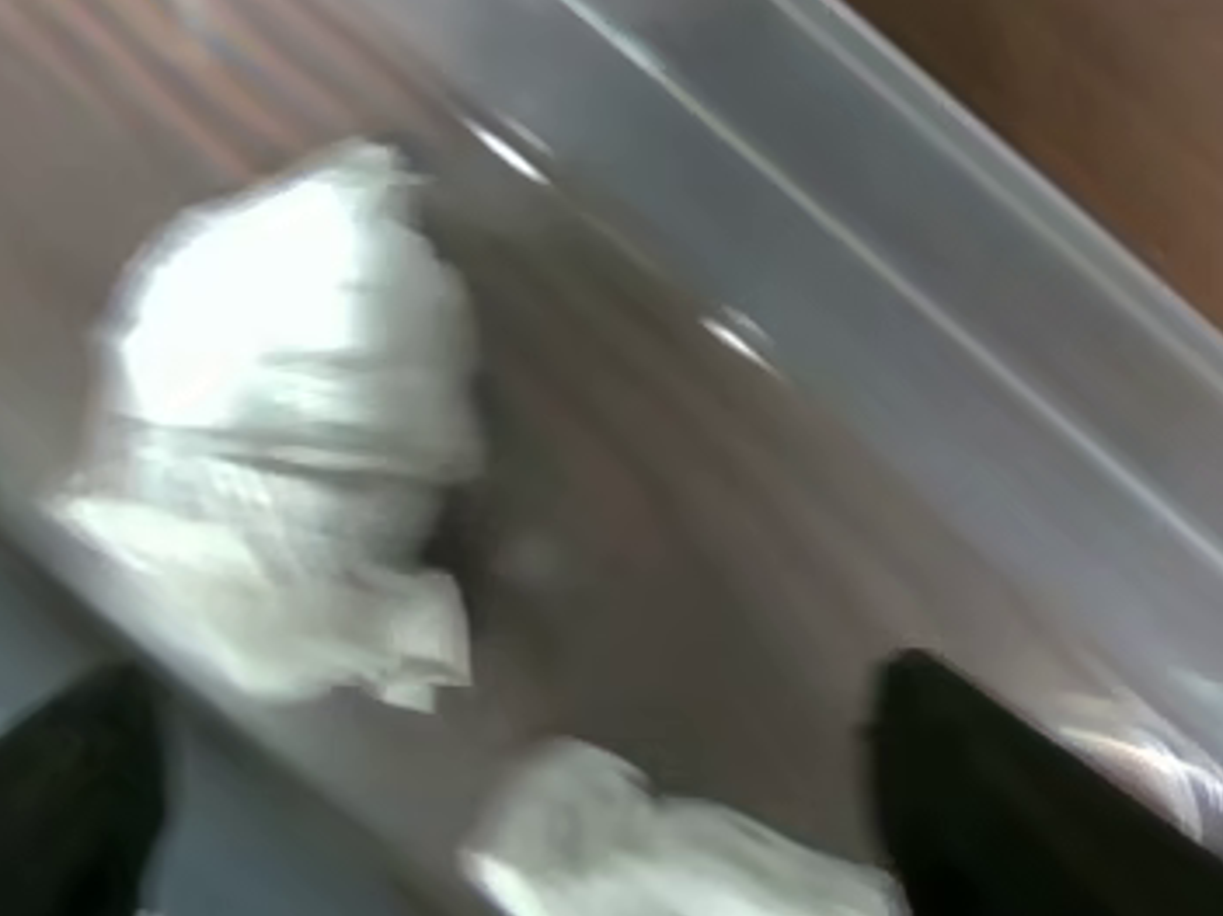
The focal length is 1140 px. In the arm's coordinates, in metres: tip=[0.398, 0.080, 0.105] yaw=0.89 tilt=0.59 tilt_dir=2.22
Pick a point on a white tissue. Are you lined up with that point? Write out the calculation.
White tissue: pixel (283, 444)
Going straight down, the gripper lands at: (416, 586)
Offset right in the image ~ -0.020 m
Offset up in the image ~ 0.022 m
Image right, in the arm's axes = (cos(yaw), sin(yaw)) = (cos(0.89), sin(0.89)) = (0.629, 0.777)
Image up, in the arm's axes = (-sin(yaw), cos(yaw)) = (-0.777, 0.629)
Move = offset right * image right + offset up * image up = -0.020 * (0.629, 0.777) + 0.022 * (-0.777, 0.629) = (-0.030, -0.002) m
Goal = tip + move = (0.398, 0.080) + (-0.030, -0.002) = (0.368, 0.078) m
Length of the move = sqrt((-0.030)**2 + (-0.002)**2) = 0.030 m
Lined up (within 0.02 m)? 0.030 >= 0.02, so no
